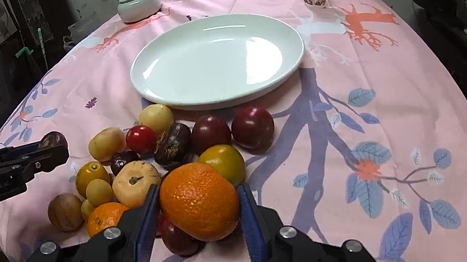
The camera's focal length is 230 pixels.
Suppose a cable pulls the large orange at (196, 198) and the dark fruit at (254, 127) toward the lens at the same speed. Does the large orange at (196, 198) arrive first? yes
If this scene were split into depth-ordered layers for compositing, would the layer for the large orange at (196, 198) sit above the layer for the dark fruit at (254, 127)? yes
